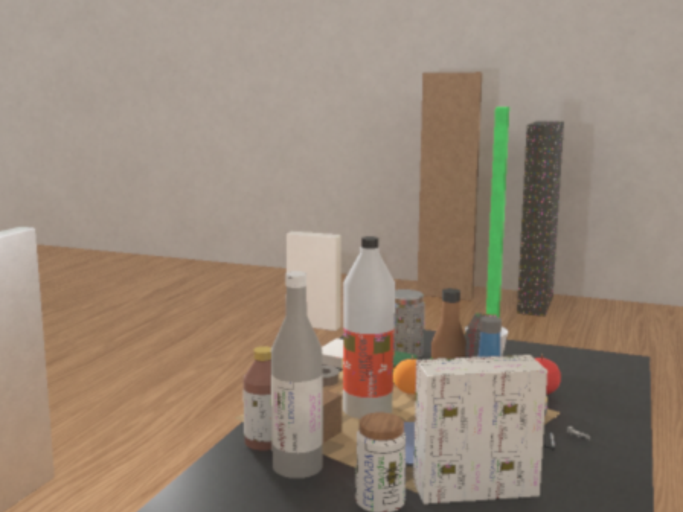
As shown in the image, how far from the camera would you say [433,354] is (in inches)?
51.76

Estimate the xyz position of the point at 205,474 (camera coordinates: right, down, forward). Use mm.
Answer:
(-203, 327, 1160)

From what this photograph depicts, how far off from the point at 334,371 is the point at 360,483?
0.469 m

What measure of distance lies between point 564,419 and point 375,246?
0.445 meters

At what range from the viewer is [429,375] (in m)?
1.047

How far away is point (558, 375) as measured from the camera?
4.745 feet

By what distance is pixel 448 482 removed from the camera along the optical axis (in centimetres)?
108.6

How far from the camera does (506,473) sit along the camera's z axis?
3.596 ft

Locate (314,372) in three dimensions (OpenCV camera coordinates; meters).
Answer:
(-0.038, 0.170, 1.130)

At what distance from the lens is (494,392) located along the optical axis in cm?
106.6

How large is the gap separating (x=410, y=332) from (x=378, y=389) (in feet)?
0.957

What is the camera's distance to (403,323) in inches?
63.43

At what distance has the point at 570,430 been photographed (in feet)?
4.262

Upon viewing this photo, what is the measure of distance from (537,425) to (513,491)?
10.1 centimetres

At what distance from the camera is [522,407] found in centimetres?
107.7

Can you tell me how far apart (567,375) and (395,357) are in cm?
34.4

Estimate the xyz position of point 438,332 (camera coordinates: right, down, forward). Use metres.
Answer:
(0.162, 0.130, 1.310)
